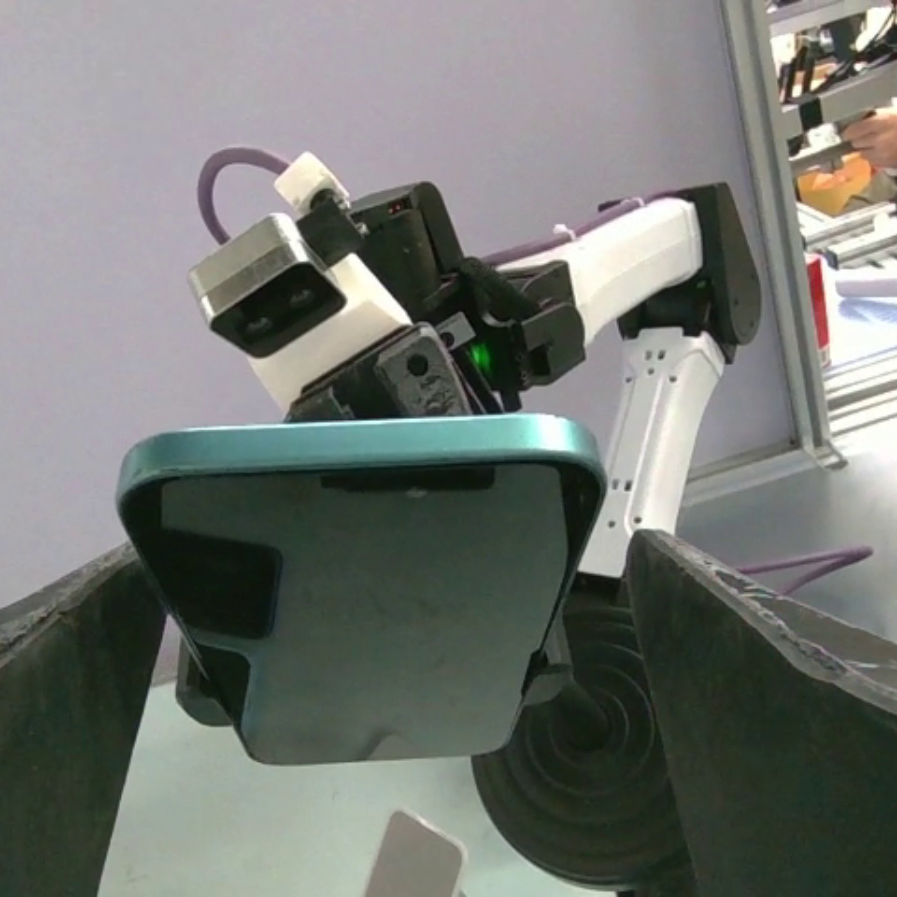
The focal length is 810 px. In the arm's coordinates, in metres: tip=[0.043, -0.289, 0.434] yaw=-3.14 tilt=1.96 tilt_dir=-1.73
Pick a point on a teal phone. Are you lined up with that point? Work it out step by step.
Teal phone: pixel (359, 546)
Spot straight below the gripper: (443, 661)
Gap right in the picture ≈ 0.002 m
Gap up in the picture ≈ -0.024 m (measured in the arm's xy plane; from this camera angle, the point appears above the landing spot)
Picture right, in the arm's axes = (cos(yaw), sin(yaw)) = (cos(-3.14), sin(-3.14)) = (-1.000, -0.002)
Picture up, in the arm's axes = (-sin(yaw), cos(yaw)) = (0.002, -1.000)
Move = gap right * picture right + gap up * picture up = 0.002 * (-1.000, -0.002) + (-0.024) * (0.002, -1.000) = (-0.002, 0.024) m
Target = tip + move = (0.043, -0.289) + (-0.002, 0.024) = (0.041, -0.265) m
Length of the move = sqrt((-0.002)^2 + 0.024^2) = 0.024 m
Lined up (within 0.02 m)? 0.024 >= 0.02, so no
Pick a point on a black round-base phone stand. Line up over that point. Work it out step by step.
Black round-base phone stand: pixel (574, 783)
Spot straight below the gripper: (443, 661)
Gap right in the picture ≈ 0.002 m
Gap up in the picture ≈ 0.092 m (measured in the arm's xy plane; from this camera angle, the point appears below the landing spot)
Picture right, in the arm's axes = (cos(yaw), sin(yaw)) = (cos(-3.14), sin(-3.14)) = (-1.000, -0.002)
Picture up, in the arm's axes = (-sin(yaw), cos(yaw)) = (0.002, -1.000)
Move = gap right * picture right + gap up * picture up = 0.002 * (-1.000, -0.002) + 0.092 * (0.002, -1.000) = (-0.002, -0.092) m
Target = tip + move = (0.043, -0.289) + (-0.002, -0.092) = (0.041, -0.381) m
Length of the move = sqrt((-0.002)^2 + (-0.092)^2) = 0.092 m
Already lined up (within 0.02 m)? 0.092 >= 0.02, so no
